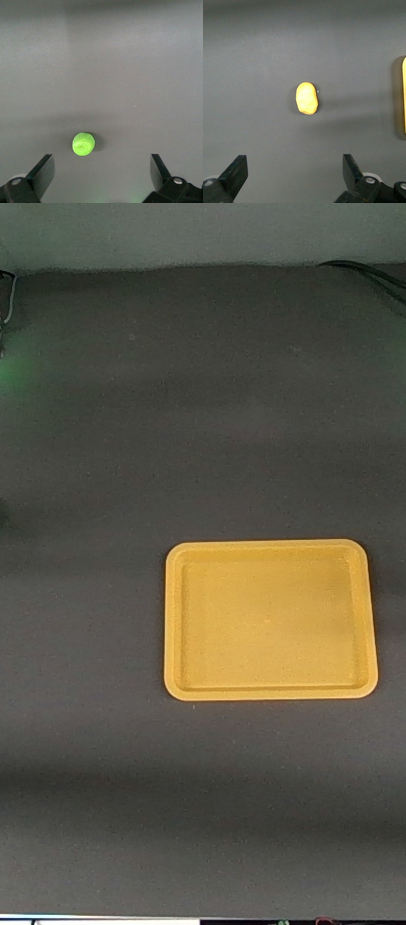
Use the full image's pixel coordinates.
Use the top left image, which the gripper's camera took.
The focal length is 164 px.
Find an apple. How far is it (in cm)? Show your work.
Location: (83, 144)
Edge pixels: (72, 144), (95, 144)
Span in pixels = 95 - 72 = 23 px
Real span: about 7.6 cm
Distance = focal length * real span / span in pixels = 164 * 7.6 / 23 = 54.2 cm
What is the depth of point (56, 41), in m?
0.523
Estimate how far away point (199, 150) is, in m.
0.607
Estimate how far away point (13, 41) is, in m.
0.524
